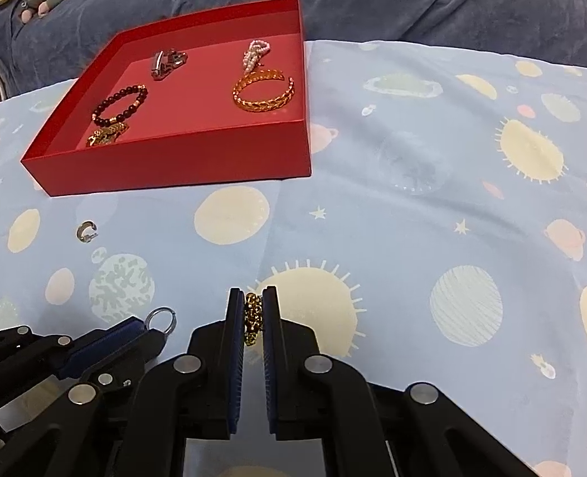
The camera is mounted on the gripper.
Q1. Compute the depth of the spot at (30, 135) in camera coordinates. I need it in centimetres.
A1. Close to 32.7 cm.

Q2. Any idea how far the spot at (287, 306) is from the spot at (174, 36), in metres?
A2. Best guess: 0.361 m.

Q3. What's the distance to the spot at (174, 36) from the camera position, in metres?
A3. Looks like 0.355 m.

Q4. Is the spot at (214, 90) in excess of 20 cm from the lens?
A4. Yes

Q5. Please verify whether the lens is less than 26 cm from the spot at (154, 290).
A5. Yes

